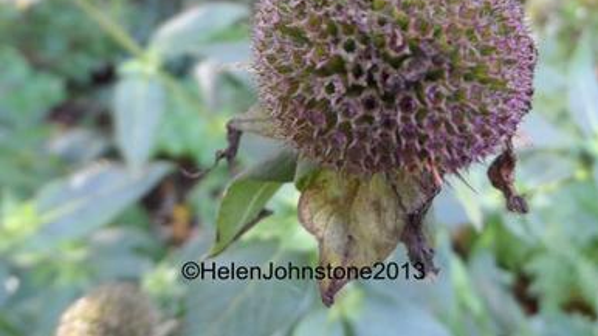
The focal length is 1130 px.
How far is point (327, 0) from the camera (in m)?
0.109
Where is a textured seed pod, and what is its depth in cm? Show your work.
Location: (394, 51)
Edges: (254, 27), (530, 73)
Apparent size = √((530 − 254)² + (73 − 27)²) = 280 px
Physical size ≈ 2.7 cm
Distance = focal length × physical size ÷ apparent size = 1130 × 2.7 ÷ 280 = 10.9 cm
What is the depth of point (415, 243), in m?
0.109
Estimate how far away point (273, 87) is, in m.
0.110
